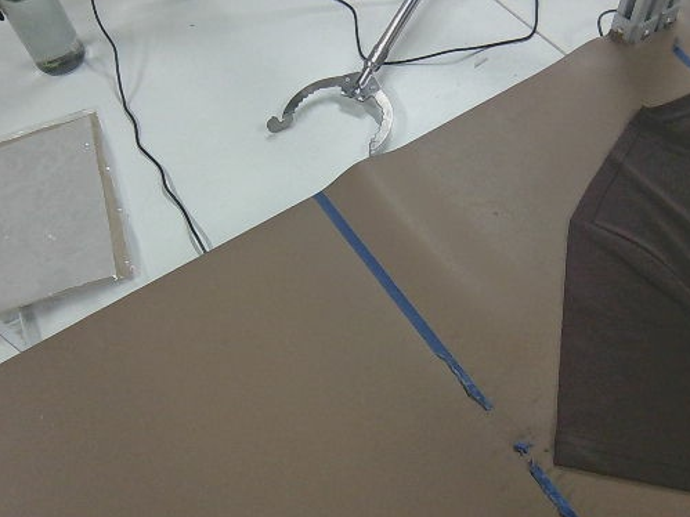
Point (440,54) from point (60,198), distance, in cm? 51.0
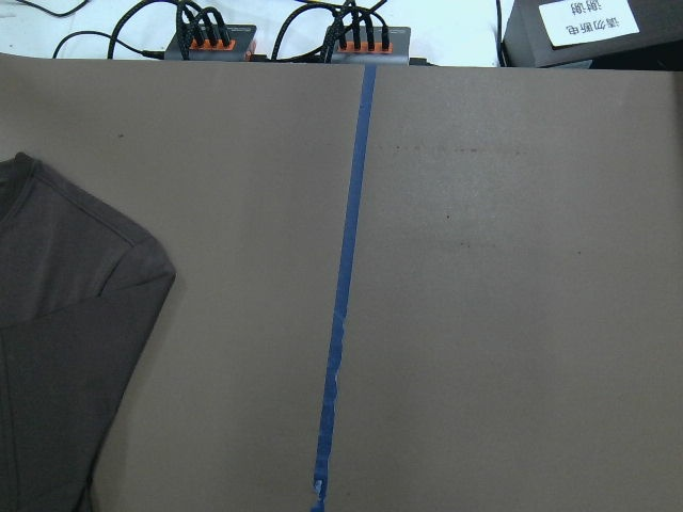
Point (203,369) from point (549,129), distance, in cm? 33.4
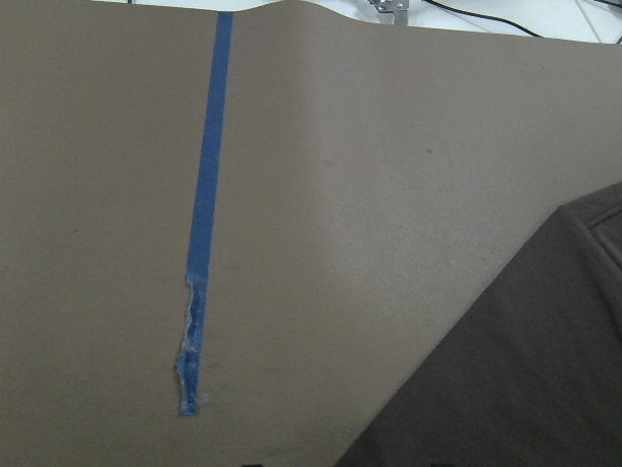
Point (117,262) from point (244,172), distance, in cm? 7.7
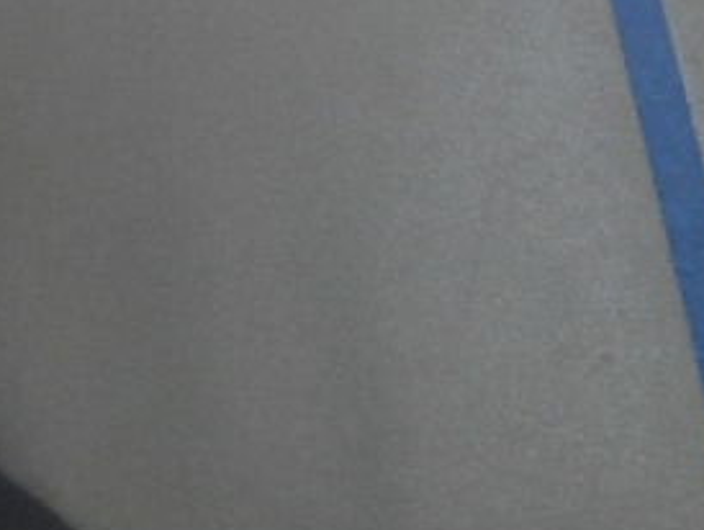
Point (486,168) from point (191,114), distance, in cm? 6.0
